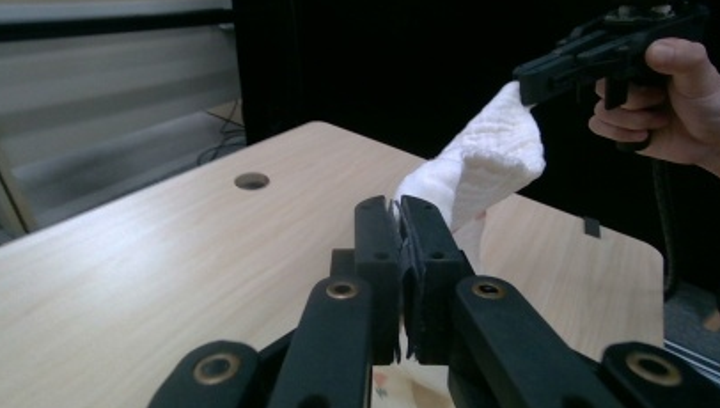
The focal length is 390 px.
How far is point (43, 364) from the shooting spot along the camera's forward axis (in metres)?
0.30

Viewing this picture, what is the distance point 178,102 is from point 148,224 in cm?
140.6

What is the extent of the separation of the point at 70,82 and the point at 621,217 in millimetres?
1843

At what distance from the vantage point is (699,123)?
11.61 inches

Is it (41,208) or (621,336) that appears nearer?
(621,336)

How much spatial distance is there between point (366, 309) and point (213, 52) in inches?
75.32

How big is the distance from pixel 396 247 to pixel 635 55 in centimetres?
27.5

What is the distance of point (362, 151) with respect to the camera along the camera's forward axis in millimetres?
669

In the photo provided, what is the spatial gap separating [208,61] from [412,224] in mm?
1879

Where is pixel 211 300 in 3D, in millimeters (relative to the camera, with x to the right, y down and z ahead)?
(-144, 94, 371)

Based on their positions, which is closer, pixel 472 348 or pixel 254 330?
pixel 472 348

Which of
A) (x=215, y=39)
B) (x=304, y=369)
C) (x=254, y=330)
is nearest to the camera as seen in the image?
(x=304, y=369)

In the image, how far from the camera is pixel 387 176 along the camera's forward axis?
1.995ft

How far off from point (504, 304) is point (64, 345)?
15.09 inches

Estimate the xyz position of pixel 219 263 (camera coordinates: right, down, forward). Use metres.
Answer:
(-0.152, 0.064, 0.414)

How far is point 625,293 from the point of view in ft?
1.44

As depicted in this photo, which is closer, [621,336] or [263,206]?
[621,336]

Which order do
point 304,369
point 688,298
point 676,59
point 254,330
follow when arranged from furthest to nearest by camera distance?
point 688,298
point 254,330
point 676,59
point 304,369

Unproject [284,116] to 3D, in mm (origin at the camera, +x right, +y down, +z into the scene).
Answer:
(-308, -357, 1567)

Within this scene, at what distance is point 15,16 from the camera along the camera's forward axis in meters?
0.95

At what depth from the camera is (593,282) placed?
44.7 centimetres

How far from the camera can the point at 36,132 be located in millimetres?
1252

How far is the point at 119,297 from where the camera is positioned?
1.190 feet
